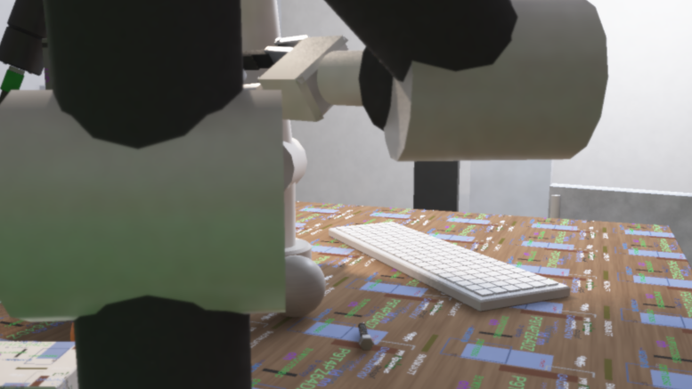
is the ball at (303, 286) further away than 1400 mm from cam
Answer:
No
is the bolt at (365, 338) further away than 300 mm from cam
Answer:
Yes
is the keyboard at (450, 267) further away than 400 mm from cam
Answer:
Yes
